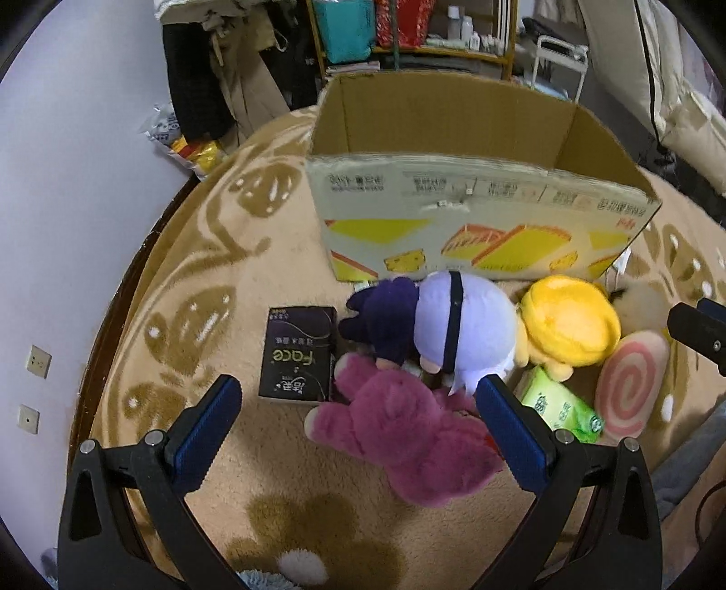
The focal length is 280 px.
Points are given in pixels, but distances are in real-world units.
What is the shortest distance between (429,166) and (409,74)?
5.68 inches

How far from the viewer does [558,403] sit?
133 millimetres

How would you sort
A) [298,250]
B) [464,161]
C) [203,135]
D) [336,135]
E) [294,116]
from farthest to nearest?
1. [203,135]
2. [294,116]
3. [298,250]
4. [336,135]
5. [464,161]

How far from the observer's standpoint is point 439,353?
139 millimetres

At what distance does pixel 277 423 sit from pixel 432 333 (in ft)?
0.39

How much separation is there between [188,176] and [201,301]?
1.09 meters

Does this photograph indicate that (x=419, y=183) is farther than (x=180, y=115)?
No

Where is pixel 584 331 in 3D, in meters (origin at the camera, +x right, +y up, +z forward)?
(0.141, -0.022, 0.133)

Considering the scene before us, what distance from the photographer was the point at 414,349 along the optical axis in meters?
0.15

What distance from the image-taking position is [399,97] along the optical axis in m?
0.20

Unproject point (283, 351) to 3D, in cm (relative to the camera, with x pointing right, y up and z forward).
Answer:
(-4.8, -3.5, 17.4)

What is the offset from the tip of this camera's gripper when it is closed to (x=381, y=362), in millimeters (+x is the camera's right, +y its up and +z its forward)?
(13, -3, 25)

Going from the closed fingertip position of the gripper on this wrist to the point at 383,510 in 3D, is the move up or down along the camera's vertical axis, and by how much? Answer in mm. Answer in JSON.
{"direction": "down", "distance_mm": 100}

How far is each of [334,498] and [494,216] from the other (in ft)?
0.65

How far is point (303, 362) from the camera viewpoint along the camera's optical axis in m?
0.17

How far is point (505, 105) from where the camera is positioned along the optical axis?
7.44 inches

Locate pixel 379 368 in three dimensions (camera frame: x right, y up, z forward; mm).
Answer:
(12, -41, 155)

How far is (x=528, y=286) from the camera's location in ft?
0.67

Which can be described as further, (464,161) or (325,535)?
(325,535)

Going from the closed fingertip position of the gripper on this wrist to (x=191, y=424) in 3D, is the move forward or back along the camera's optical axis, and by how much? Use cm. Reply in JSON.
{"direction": "back", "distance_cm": 6.2}

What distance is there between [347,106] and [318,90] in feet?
2.98

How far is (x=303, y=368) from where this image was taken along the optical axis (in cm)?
16.8

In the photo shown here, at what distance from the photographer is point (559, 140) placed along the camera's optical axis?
0.20 meters

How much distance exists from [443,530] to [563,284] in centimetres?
19.1

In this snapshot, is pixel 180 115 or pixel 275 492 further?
pixel 180 115

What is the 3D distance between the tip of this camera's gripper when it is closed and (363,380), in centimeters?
2.6

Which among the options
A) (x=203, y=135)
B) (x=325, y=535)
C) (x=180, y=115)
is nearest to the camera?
(x=325, y=535)
